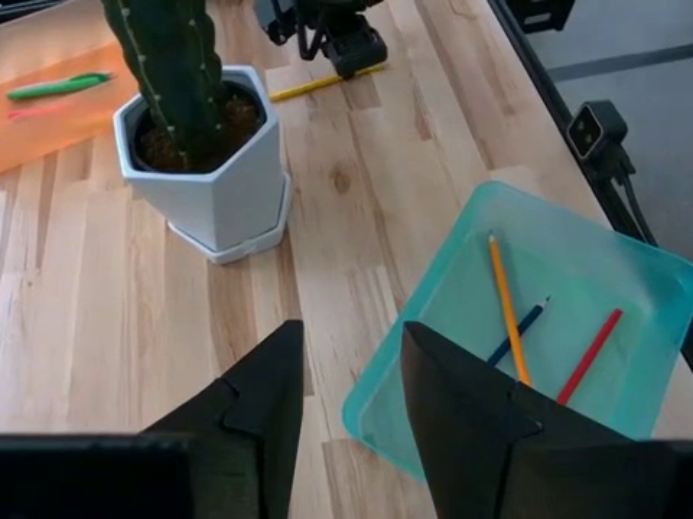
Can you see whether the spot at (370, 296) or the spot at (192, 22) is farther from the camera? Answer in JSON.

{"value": "spot at (370, 296)"}

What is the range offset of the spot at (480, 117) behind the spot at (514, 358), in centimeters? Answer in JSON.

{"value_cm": 13.8}

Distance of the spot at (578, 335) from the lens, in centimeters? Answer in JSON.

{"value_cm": 42.7}

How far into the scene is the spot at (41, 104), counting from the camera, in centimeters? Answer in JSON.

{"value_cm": 58.9}

